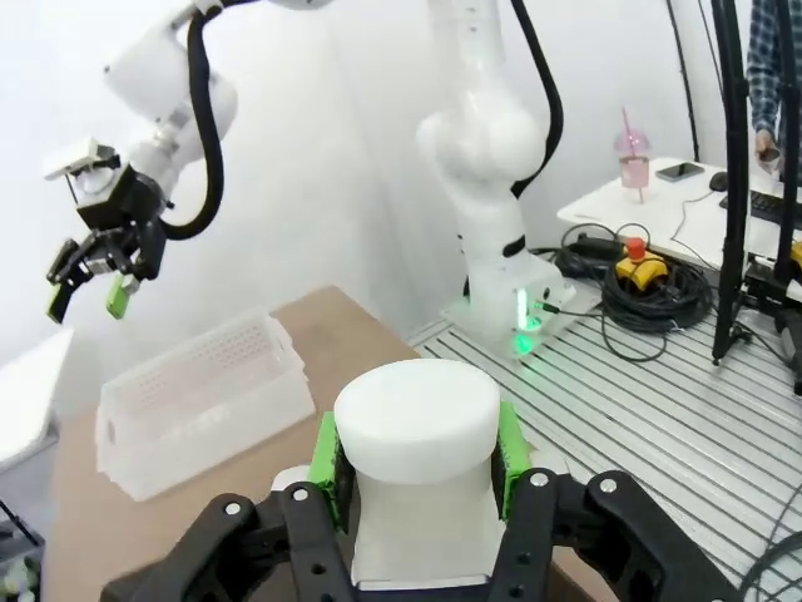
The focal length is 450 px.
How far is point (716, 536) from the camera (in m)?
0.382
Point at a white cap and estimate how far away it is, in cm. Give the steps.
Location: (416, 420)
Edges: (336, 421), (498, 421)
Apparent size = 498 - 336 = 162 px
Actual size ≈ 4.7 cm
Distance = focal length * actual size / apparent size = 450 * 4.7 / 162 = 13.1 cm
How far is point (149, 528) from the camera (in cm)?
42.6
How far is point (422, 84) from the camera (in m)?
1.388
